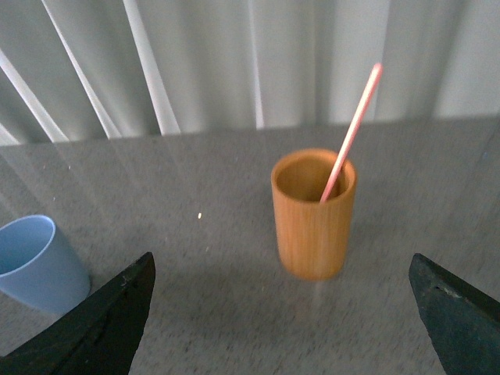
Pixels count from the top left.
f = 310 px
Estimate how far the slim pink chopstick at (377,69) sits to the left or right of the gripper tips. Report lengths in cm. Right by 9.7 cm.
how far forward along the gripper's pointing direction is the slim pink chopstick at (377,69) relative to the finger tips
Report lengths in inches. ~7.7 in.
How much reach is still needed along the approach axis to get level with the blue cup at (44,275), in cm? ~14.8 cm.
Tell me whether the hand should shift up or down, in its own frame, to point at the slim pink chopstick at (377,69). Up.
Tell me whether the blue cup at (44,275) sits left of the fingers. Yep.
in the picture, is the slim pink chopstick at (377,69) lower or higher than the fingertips Higher.
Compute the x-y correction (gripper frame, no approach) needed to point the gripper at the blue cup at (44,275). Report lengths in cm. Left by 21.5 cm; down by 15.8 cm.
